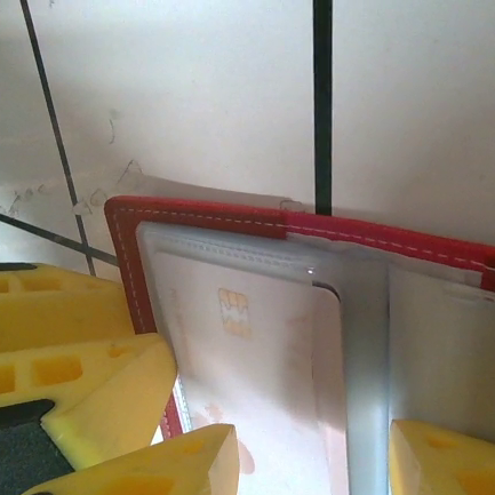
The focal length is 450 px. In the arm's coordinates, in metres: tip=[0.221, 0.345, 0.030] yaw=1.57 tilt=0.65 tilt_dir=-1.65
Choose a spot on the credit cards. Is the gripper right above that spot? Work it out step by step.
Credit cards: pixel (263, 378)
Where the gripper would land: (329, 429)
Offset right in the picture: about -0.017 m
Offset up in the picture: about 0.006 m
Picture right, in the arm's axes = (cos(yaw), sin(yaw)) = (cos(1.57), sin(1.57)) = (0.001, 1.000)
Picture up, in the arm's axes = (-sin(yaw), cos(yaw)) = (-1.000, 0.001)
Move = offset right * picture right + offset up * picture up = -0.017 * (0.001, 1.000) + 0.006 * (-1.000, 0.001) = (-0.006, -0.017) m
Goal = tip + move = (0.221, 0.345) + (-0.006, -0.017) = (0.215, 0.328) m
Length of the move = sqrt((-0.006)^2 + (-0.017)^2) = 0.018 m
Lined up (within 0.02 m)? 0.018 < 0.02, so yes
